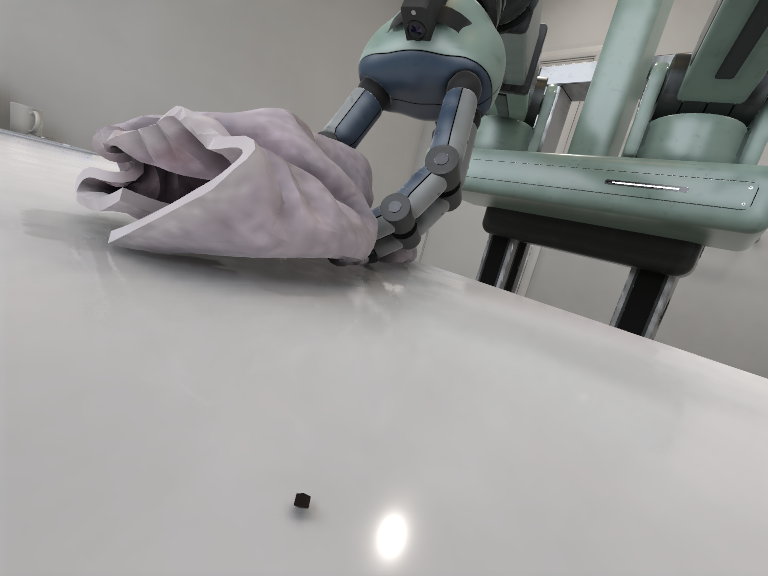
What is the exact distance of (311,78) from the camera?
197.4 cm

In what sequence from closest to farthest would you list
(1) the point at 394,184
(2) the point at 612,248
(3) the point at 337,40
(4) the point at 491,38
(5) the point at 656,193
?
(4) the point at 491,38
(5) the point at 656,193
(2) the point at 612,248
(3) the point at 337,40
(1) the point at 394,184

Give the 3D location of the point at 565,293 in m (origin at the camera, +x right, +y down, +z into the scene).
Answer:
(1.036, 0.031, 2.009)

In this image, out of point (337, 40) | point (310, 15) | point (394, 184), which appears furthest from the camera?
point (394, 184)

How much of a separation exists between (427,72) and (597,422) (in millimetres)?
195

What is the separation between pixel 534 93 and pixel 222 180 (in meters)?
0.818

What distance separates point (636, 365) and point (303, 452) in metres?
0.132

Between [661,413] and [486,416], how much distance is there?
0.055 metres

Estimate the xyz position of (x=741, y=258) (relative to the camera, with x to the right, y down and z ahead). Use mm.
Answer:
(1562, -129, 1537)

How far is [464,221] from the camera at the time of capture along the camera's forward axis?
8.058 feet

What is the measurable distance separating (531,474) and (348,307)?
0.070 m

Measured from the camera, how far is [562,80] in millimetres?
874

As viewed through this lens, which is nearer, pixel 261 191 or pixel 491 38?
pixel 261 191

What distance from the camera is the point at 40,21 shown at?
1.228 meters

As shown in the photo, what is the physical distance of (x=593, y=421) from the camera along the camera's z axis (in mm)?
71

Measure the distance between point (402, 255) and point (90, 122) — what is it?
1.777m

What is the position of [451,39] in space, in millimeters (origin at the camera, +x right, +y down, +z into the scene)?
(36, -134, 190)

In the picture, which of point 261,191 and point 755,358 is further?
point 755,358

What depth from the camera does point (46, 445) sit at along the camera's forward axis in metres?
0.034

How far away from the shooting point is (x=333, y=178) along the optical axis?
5.60 inches

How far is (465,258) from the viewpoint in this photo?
2.445 metres

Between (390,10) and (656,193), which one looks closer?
(656,193)

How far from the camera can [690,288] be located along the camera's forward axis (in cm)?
164.8
